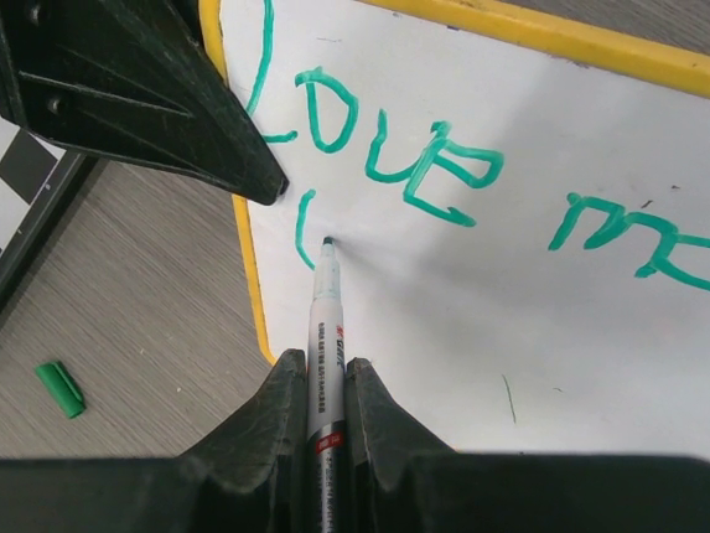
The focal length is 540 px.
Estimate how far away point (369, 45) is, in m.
0.124
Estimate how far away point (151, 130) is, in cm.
16.4
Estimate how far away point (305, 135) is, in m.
0.154
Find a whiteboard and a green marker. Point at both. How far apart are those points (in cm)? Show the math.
Whiteboard: at (599, 229), depth ≈ 13.4 cm
Green marker: at (51, 372), depth ≈ 35.0 cm
Offset across the image ≈ 26.2 cm
Depth offset = 35.0 − 13.4 = 21.6 cm
Distance = √(offset across the image² + depth offset²) = √(26.2² + 21.6²) = 34.0 cm
